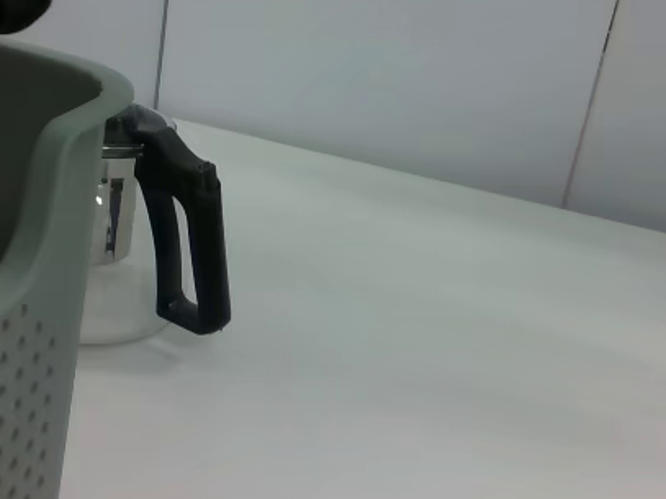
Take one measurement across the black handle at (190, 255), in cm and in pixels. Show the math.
Actual size ≈ 11.4 cm
Endpoints: (164, 120), (205, 334)
Size in the image = sqrt((205 - 164)^2 + (334 - 120)^2) = 218 px
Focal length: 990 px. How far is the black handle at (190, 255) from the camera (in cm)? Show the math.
Distance = focal length * actual size / size in the image = 990 * 11.4 / 218 = 51.8 cm
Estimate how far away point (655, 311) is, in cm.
68.4
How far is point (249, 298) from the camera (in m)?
0.619
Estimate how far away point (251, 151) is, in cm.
88.9
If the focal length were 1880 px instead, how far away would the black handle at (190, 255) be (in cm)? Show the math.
Distance = focal length * actual size / size in the image = 1880 * 11.4 / 218 = 98.3 cm
